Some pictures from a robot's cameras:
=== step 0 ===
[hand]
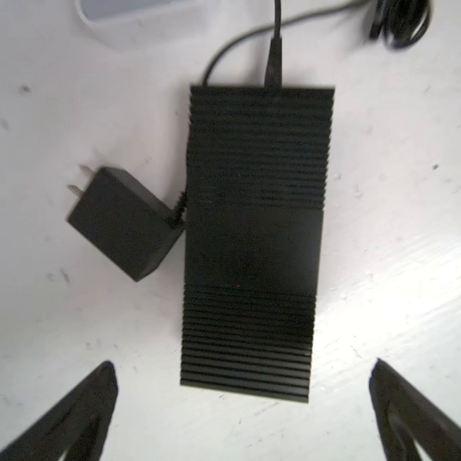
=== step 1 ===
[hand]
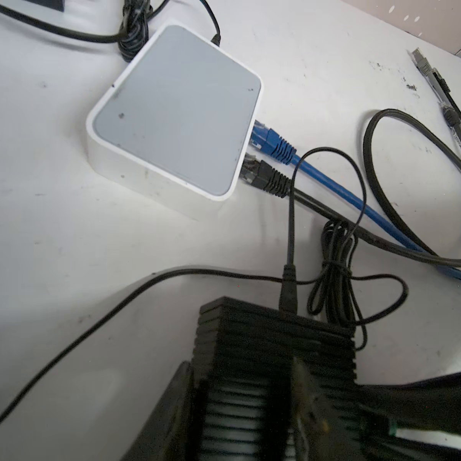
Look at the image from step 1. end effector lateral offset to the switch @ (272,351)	1.3 centimeters to the right
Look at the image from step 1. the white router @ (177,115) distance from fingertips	11.2 centimeters
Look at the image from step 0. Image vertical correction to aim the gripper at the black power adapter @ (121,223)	up
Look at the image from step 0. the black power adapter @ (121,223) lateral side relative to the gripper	left
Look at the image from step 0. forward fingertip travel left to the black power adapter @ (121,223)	6.0 centimeters
